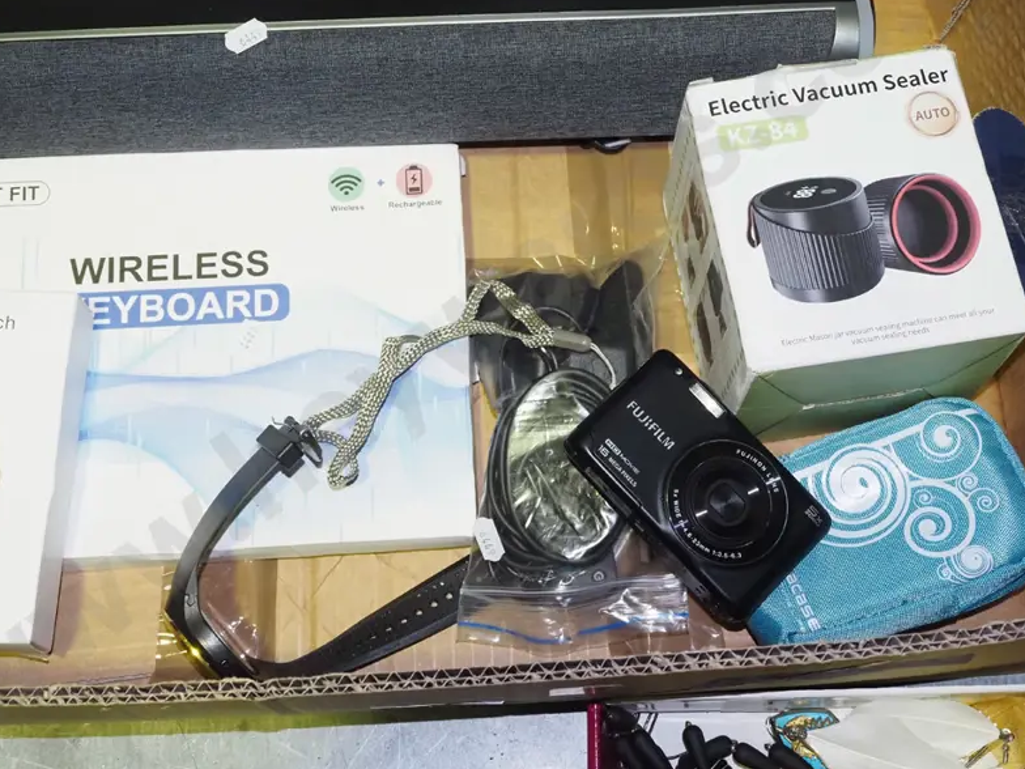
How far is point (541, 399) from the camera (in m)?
0.665
